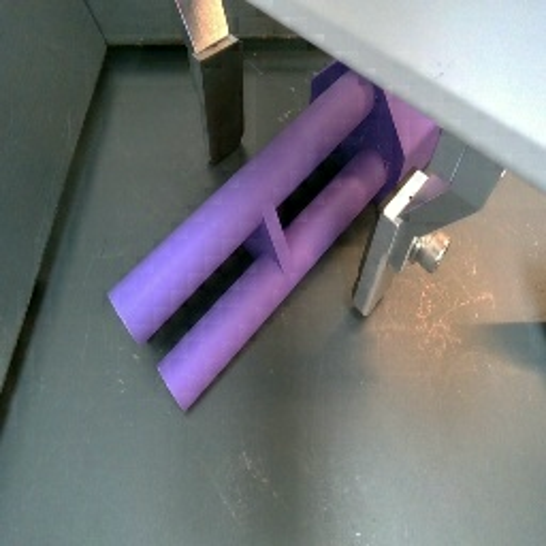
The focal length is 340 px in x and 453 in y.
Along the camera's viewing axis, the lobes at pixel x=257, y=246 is 13.2 cm out.
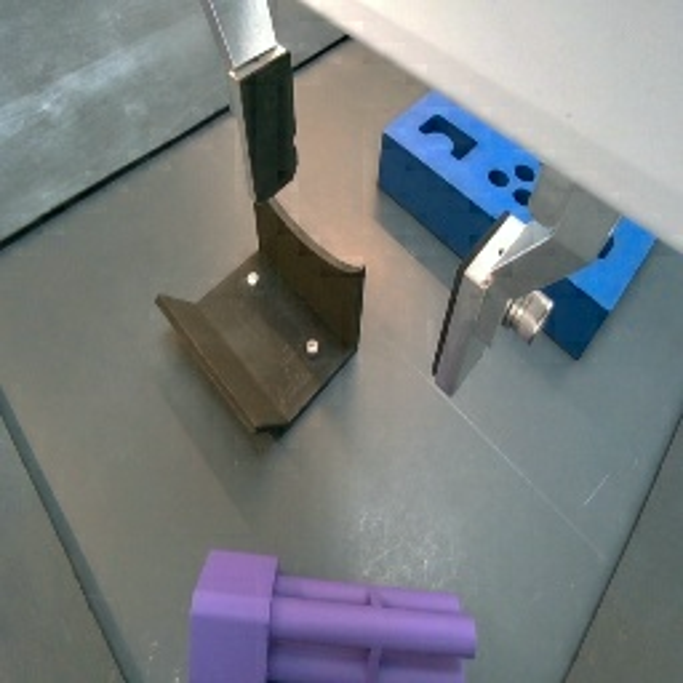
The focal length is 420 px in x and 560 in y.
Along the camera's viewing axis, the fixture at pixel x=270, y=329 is 34.3 cm out.
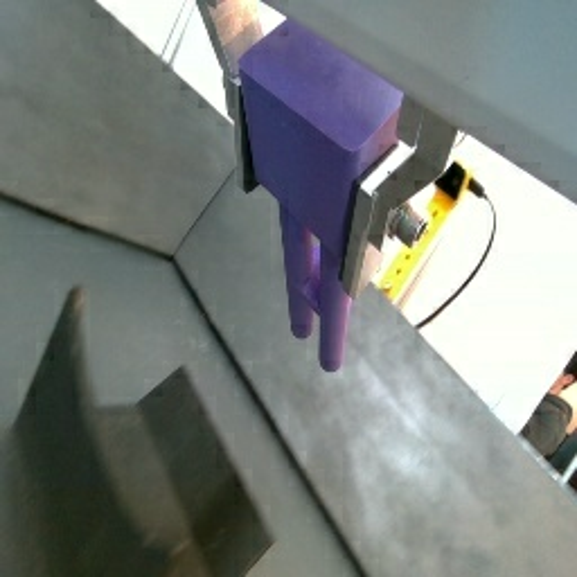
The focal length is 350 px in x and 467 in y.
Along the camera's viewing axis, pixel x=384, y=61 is 7.7 cm out.
